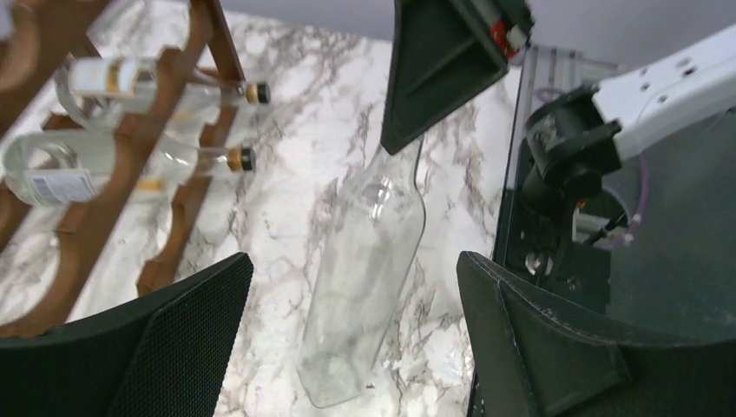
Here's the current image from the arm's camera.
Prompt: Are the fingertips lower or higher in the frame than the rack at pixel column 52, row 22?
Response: lower

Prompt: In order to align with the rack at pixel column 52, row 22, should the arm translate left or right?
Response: left

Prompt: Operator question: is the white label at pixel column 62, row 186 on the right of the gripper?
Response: no

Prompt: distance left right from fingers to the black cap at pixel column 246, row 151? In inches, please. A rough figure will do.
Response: left 5 inches

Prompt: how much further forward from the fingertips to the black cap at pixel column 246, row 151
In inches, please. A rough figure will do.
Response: approx. 10 inches

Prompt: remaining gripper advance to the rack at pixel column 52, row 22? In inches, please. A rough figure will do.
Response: approx. 7 inches

